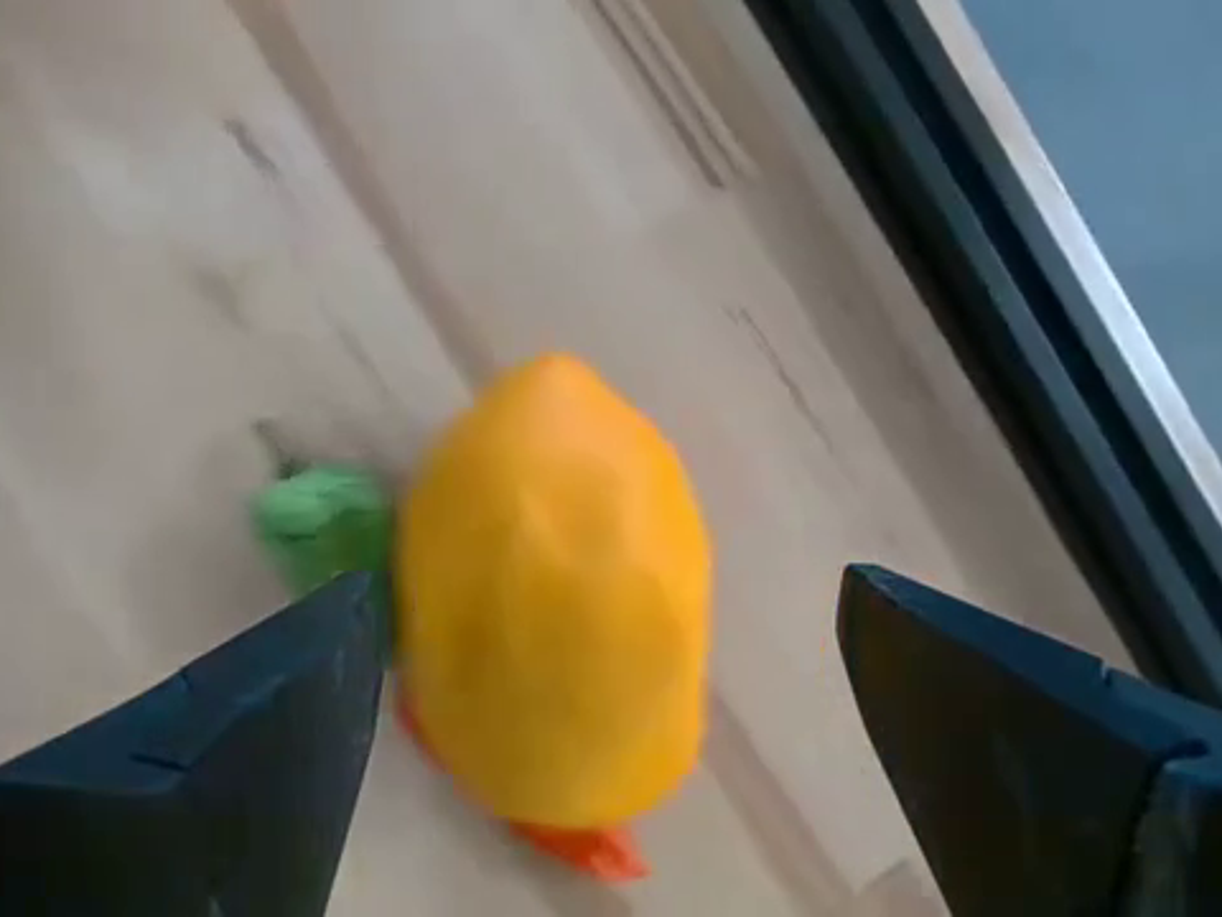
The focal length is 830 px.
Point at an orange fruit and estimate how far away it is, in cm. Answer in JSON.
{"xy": [553, 592], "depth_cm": 11.8}
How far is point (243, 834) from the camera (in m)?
0.065
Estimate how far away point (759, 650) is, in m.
0.176
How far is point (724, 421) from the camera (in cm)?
17.6
